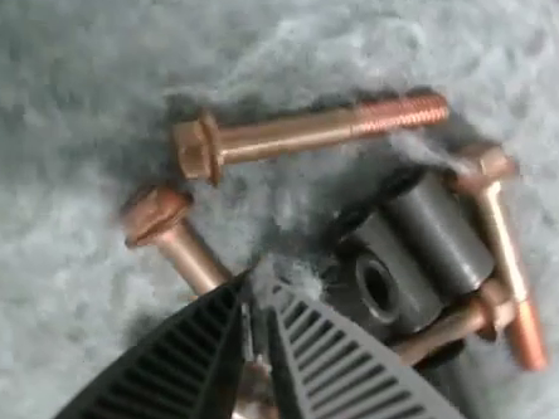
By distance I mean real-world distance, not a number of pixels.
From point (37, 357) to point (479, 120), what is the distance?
136 millimetres

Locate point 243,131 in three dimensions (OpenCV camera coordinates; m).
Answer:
(-0.009, -0.019, 0.140)

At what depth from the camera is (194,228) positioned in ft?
0.49

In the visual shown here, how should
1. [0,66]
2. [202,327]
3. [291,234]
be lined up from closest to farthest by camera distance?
1. [202,327]
2. [0,66]
3. [291,234]

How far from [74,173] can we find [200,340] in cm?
5.9

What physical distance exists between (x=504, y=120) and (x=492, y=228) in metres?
0.03

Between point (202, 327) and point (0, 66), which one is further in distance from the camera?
point (0, 66)

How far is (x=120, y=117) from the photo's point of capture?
0.14 metres

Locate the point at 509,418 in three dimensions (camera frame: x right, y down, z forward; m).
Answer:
(0.072, 0.066, 0.180)

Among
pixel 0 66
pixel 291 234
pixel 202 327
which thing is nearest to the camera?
pixel 202 327

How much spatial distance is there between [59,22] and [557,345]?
0.17 metres

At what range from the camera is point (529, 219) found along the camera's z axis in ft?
0.56

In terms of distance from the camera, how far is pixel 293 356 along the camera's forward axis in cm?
10.3

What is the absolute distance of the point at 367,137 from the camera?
151mm

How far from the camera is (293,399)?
0.10m

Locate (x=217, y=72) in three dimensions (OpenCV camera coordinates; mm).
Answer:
(-16, -35, 145)

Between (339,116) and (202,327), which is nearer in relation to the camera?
(202,327)

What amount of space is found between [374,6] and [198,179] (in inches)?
2.58

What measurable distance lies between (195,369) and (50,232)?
2.49 inches

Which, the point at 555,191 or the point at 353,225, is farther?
the point at 555,191

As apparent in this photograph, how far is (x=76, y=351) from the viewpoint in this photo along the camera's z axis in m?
0.15

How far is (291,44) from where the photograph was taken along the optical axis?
0.486ft

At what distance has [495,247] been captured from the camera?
0.525 feet
